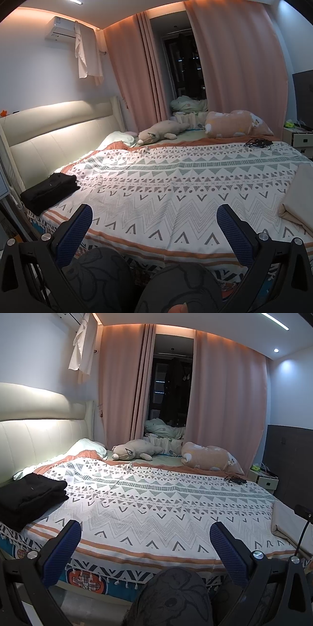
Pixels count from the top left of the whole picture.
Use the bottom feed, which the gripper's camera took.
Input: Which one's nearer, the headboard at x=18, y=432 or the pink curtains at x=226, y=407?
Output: From the camera's viewpoint, the closer of the headboard at x=18, y=432 and the pink curtains at x=226, y=407 is the headboard.
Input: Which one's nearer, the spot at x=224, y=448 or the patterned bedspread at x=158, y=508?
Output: From the camera's viewpoint, the closer of the spot at x=224, y=448 and the patterned bedspread at x=158, y=508 is the patterned bedspread at x=158, y=508.
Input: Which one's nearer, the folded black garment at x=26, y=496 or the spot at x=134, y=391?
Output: From the camera's viewpoint, the closer of the folded black garment at x=26, y=496 and the spot at x=134, y=391 is the folded black garment at x=26, y=496.
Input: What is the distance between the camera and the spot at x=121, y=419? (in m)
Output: The camera sees the spot at x=121, y=419 at a depth of 1.838m.
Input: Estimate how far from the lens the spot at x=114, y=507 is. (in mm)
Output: Measured from the camera, the spot at x=114, y=507 is 587mm away.
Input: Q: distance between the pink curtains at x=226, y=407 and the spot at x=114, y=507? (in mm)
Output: Straight-line distance, the pink curtains at x=226, y=407 to the spot at x=114, y=507: 1901mm.
